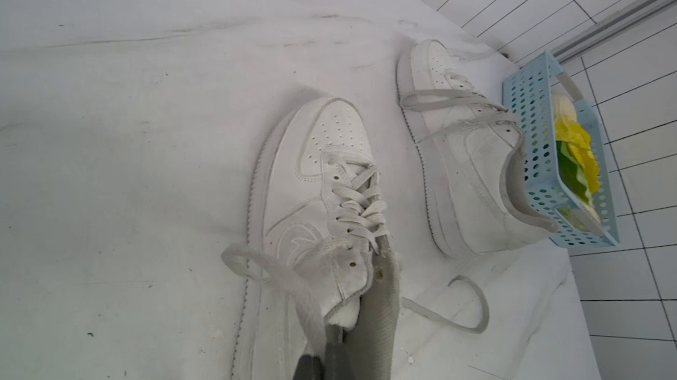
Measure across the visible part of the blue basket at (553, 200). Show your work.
True span ≈ 31.0 cm
Edge pixels: (536, 58), (587, 245)
Span in pixels = √((587 - 536)² + (245 - 58)²) = 194 px
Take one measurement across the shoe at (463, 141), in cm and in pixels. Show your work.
True span ≈ 25.4 cm
Edge pixels: (428, 40), (501, 250)
Span in pixels = √((501 - 428)² + (250 - 40)²) = 222 px
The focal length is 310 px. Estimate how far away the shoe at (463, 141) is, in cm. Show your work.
Depth = focal length × true span / span in pixels = 310 × 25.4 / 222 = 35.5 cm
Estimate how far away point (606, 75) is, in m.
0.602
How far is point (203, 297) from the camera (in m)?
0.229
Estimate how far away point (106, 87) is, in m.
0.229
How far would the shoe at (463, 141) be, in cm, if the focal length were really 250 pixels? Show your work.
Depth = focal length × true span / span in pixels = 250 × 25.4 / 222 = 28.6 cm
